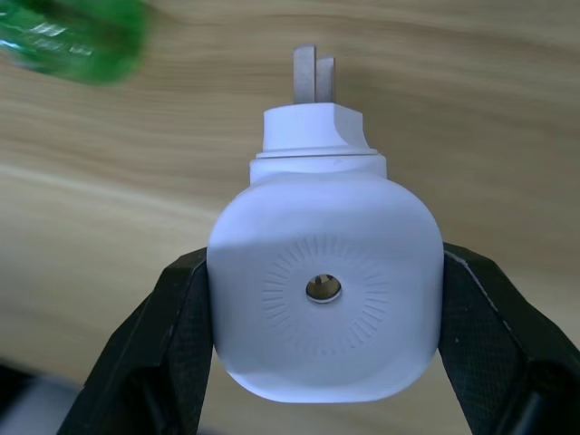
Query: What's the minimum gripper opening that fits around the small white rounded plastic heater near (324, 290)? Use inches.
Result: 2.0 inches or so.
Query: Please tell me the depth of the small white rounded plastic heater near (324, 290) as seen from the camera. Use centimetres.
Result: Around 8.6 centimetres.
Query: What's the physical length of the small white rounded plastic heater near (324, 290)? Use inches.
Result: Estimated 3.4 inches.
